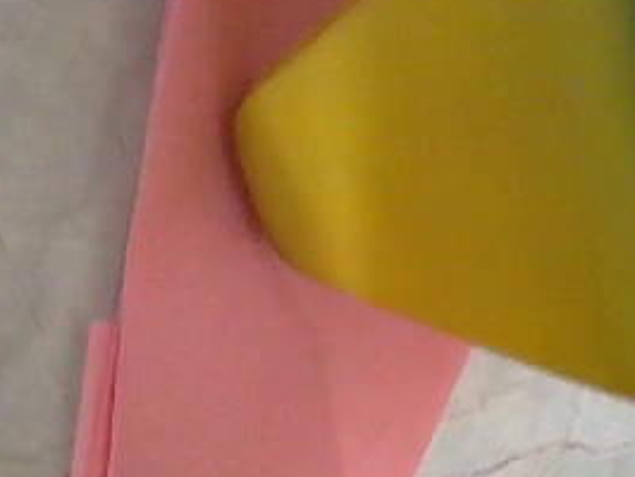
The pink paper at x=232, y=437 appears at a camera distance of 8.4 centimeters.
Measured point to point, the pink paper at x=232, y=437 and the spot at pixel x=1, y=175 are 3.1 centimeters apart.
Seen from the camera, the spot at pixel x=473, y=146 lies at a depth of 6.2 centimeters.
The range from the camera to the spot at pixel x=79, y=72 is 7.4 centimeters.
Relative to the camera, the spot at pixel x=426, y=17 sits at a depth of 6.1 centimeters.
